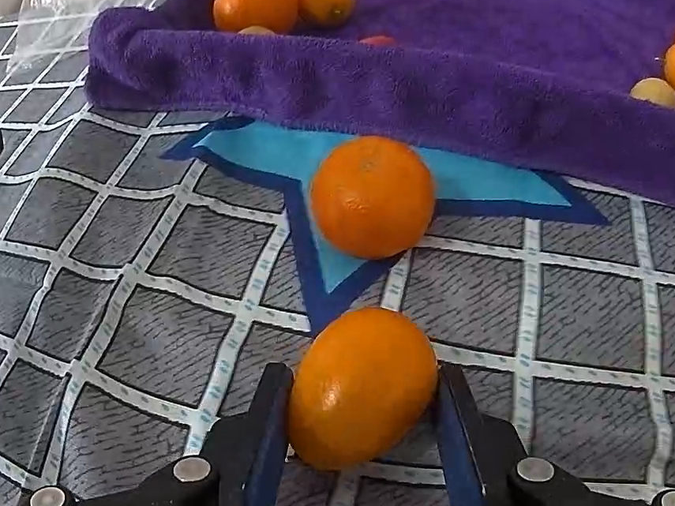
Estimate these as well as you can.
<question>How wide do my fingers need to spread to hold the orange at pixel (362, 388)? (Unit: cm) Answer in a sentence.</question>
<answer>The orange at pixel (362, 388) is roughly 4 cm across.</answer>
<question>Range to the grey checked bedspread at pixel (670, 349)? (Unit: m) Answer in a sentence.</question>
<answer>Looking through the camera, the grey checked bedspread at pixel (670, 349) is about 0.13 m away.</answer>
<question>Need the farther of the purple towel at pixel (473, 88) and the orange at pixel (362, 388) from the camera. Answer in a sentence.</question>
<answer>Between the purple towel at pixel (473, 88) and the orange at pixel (362, 388), the one lying at greater depth is the purple towel.</answer>
